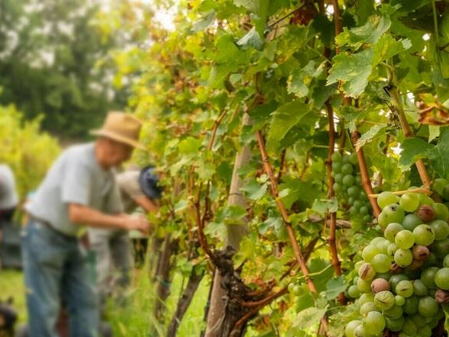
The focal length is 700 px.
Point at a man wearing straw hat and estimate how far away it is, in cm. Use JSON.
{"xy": [61, 247], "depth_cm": 456.2}
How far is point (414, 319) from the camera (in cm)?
156.8
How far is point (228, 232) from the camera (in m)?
2.346
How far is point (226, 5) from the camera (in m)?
1.958
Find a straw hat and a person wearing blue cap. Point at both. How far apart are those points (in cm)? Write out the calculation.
Straw hat: pixel (121, 129), depth ≈ 435.1 cm
Person wearing blue cap: pixel (120, 239), depth ≈ 498.6 cm
Offset in the image plane ≈ 69.0 cm
Depth offset = 498.6 - 435.1 = 63.5 cm
Total distance = √(offset in the image plane² + depth offset²) = √(69.0² + 63.5²) = 93.8 cm
